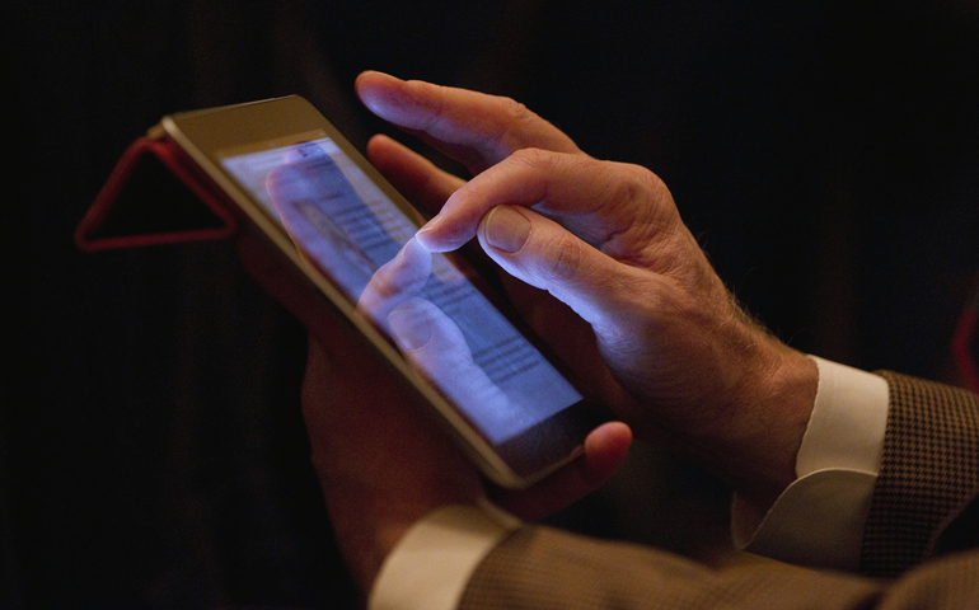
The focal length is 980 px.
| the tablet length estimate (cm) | 17.8 |
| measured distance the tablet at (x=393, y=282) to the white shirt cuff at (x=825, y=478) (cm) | 20.6 |
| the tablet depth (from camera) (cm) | 35.2 |
